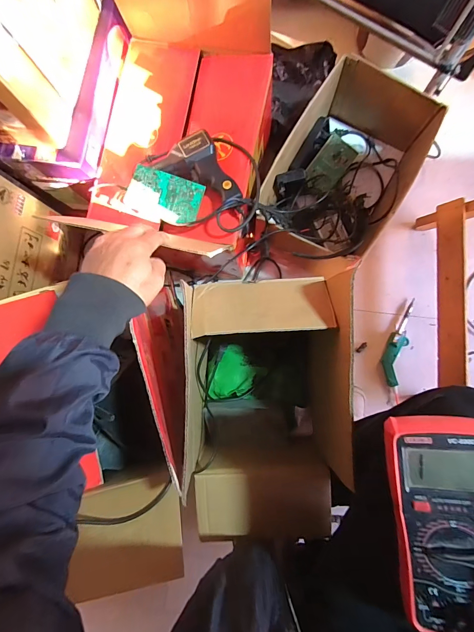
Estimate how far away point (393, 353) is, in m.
0.798
